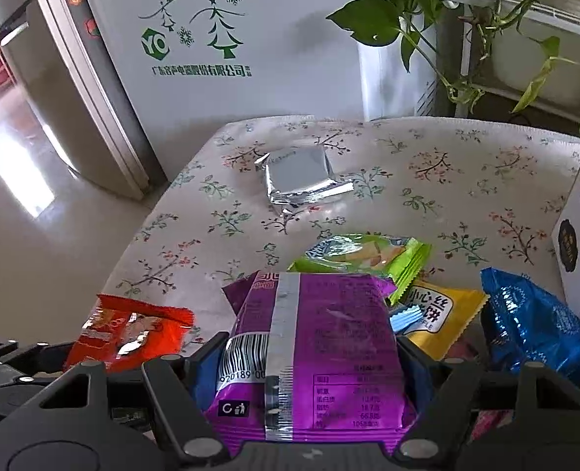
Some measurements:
What distance is there between the purple snack packet located at (318, 344) and the red packet located at (131, 329)? Tell me briefly.
Approximately 154 mm.
What's the range from the camera to point (86, 201)? Tell me briefly.
936 mm.
Which one is less deep in the scene, the purple snack packet located at (318, 344) or the fridge located at (57, 44)? Answer in a sentence.
The purple snack packet is in front.
